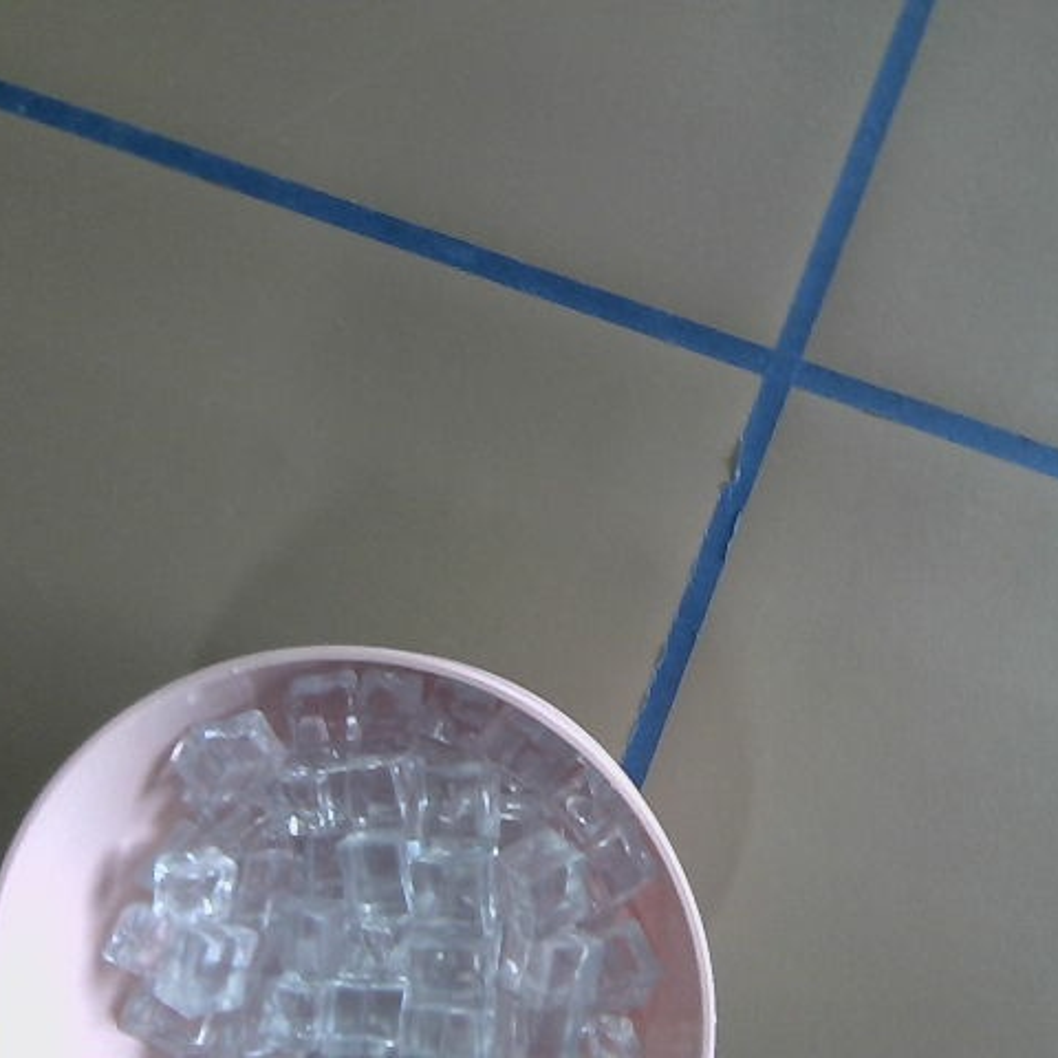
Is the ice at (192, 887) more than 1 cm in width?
yes
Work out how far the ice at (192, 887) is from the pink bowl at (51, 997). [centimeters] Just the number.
4.9
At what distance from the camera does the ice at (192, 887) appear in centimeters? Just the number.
31.1
